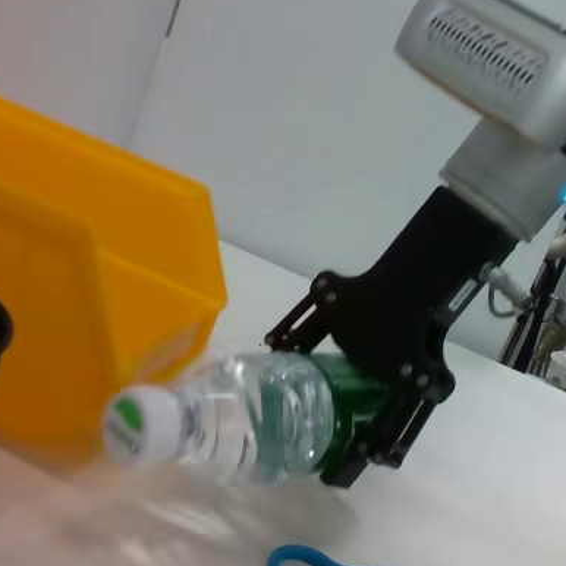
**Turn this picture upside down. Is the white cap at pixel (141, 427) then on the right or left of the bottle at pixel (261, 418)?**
right

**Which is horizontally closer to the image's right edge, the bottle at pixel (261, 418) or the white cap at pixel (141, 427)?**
the bottle

